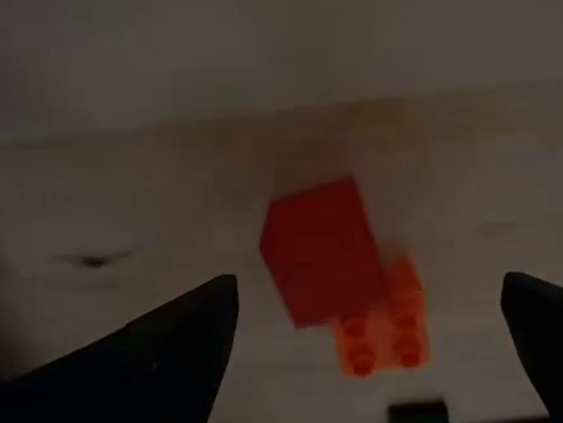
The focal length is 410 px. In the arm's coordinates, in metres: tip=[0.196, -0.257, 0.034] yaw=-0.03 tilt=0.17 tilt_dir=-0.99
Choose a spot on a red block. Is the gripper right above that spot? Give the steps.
Red block: at (318, 245)
Spot straight below the gripper: (369, 270)
Gap right in the picture ≈ -0.014 m
Gap up in the picture ≈ 0.008 m
Picture right, in the arm's axes = (cos(yaw), sin(yaw)) = (cos(-0.03), sin(-0.03)) = (1.000, -0.030)
Picture up, in the arm's axes = (-sin(yaw), cos(yaw)) = (0.030, 1.000)
Move = gap right × picture right + gap up × picture up = -0.014 × (1.000, -0.030) + 0.008 × (0.030, 1.000) = (-0.014, 0.008) m
Goal = tip + move = (0.196, -0.257) + (-0.014, 0.008) = (0.182, -0.249) m
Length of the move = √((-0.014)² + 0.008²) = 0.016 m
Lined up (within 0.02 m)? 0.016 < 0.02, so yes
